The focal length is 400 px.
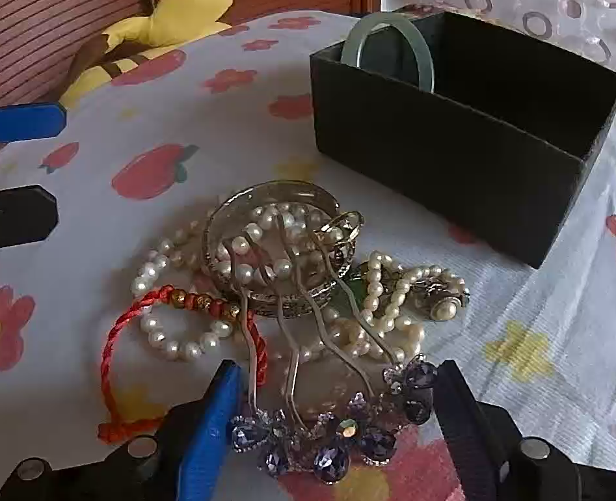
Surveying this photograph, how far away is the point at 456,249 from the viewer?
0.523ft

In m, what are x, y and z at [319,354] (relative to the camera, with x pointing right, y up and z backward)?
(0.004, -0.035, -0.132)

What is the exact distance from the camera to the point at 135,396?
128 mm

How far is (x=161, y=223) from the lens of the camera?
0.186 meters

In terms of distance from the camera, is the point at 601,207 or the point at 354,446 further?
the point at 601,207

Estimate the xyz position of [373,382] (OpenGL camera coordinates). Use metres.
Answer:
(0.020, -0.042, -0.121)

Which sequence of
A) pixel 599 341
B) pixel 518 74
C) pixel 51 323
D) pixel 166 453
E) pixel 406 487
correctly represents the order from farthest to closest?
pixel 518 74 → pixel 51 323 → pixel 599 341 → pixel 406 487 → pixel 166 453

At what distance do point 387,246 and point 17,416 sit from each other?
6.80 inches

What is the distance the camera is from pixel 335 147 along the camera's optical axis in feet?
0.644

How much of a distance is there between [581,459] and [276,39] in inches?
15.54

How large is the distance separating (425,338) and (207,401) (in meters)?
0.077

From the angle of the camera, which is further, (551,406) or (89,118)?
(89,118)

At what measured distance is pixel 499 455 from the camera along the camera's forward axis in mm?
68

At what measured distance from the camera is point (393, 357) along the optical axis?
123 mm

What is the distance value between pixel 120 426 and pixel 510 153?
0.165 m

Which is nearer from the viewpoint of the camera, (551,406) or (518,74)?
(551,406)

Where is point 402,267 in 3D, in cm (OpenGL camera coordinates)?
(3.6, -0.7, -15.2)

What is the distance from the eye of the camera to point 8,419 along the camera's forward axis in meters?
0.120

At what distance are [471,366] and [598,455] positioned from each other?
0.191 feet

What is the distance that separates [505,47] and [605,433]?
0.713 ft

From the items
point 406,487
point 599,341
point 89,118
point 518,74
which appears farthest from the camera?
point 89,118

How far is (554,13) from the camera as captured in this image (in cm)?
140.2

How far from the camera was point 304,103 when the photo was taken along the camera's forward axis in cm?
25.1
